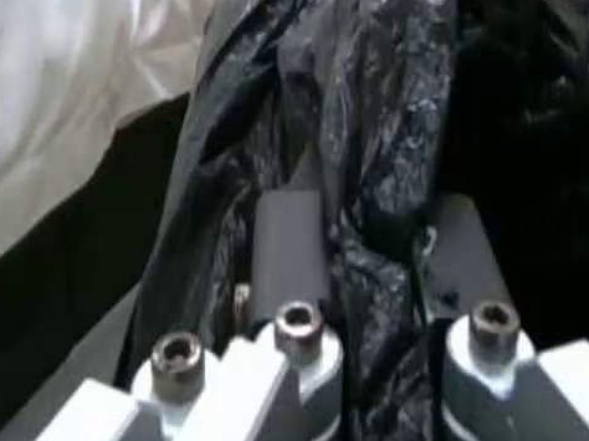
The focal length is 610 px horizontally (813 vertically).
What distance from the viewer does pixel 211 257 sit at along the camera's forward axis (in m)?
0.14

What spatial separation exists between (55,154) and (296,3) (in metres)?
0.33

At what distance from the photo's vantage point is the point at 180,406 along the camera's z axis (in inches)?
3.51

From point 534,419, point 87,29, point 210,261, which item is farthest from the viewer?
point 87,29

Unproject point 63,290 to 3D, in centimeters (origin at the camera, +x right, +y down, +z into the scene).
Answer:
(-20.7, 4.6, 54.5)

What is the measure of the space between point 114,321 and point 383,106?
53.7 cm

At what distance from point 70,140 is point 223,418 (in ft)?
1.35

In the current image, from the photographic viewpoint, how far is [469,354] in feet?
0.30

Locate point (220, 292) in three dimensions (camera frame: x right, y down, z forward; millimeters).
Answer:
(-16, 11, 131)

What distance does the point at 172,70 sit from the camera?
619 millimetres

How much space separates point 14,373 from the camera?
0.48m

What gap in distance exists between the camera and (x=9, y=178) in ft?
1.30

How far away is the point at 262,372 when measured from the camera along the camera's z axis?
3.31 inches

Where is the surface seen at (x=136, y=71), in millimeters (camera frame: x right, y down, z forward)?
(-148, -105, 562)

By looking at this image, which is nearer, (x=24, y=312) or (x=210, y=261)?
(x=210, y=261)

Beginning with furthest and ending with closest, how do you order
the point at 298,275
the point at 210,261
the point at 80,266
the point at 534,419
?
the point at 80,266 → the point at 210,261 → the point at 298,275 → the point at 534,419

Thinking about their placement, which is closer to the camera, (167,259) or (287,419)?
(287,419)

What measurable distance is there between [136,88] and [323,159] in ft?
1.57

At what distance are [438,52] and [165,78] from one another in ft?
1.70

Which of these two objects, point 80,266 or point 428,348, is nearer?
point 428,348

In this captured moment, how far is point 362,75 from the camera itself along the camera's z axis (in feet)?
0.41

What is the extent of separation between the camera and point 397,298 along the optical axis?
10.2 centimetres
